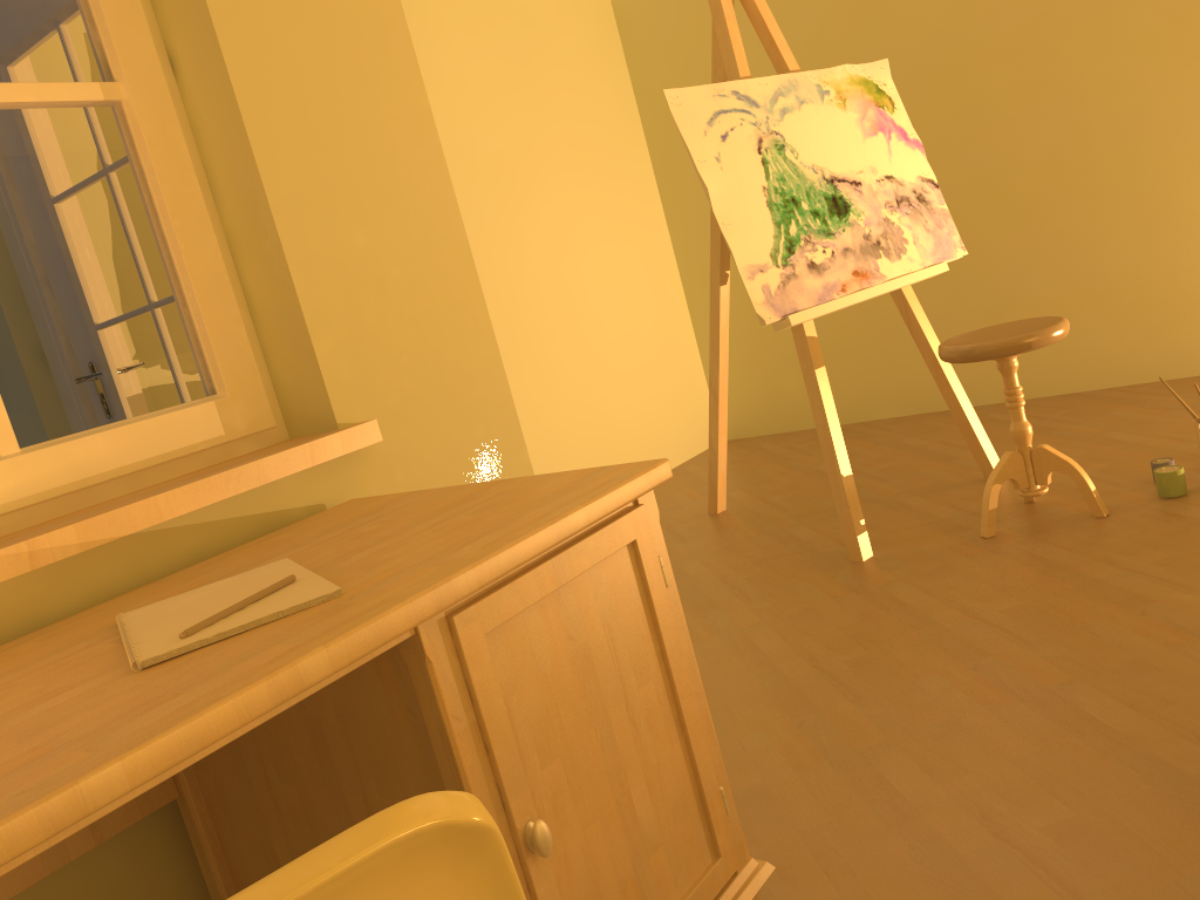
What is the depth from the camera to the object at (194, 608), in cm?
119.8
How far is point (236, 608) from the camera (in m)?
1.135
